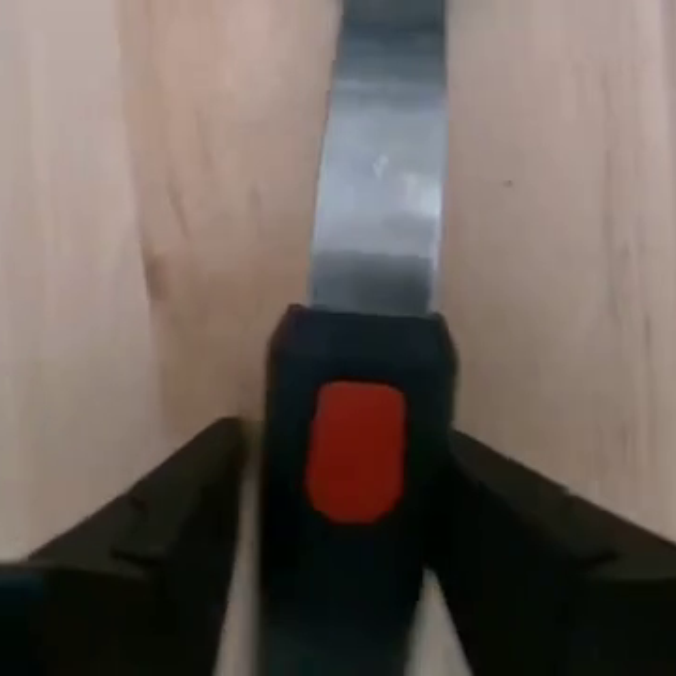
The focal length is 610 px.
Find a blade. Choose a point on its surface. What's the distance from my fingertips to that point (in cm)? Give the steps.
Where the fingertips would meet: pixel (330, 449), depth ~ 11.0 cm
Blade: pixel (378, 215), depth ~ 8.2 cm
Ahead = object depth - fingertip depth = 8.2 - 11.0 = -2.8 cm
Right of the fingertips ~ 0.4 cm
Down from the fingertips ~ -3.6 cm
Straight-line distance = sqrt(ahead**2 + right**2 + down**2) = sqrt((-2.8)**2 + 0.4**2 + (-3.6)**2) = 4.6 cm
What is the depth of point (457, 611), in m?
0.09
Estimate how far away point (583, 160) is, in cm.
10.0
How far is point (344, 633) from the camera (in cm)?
8.1
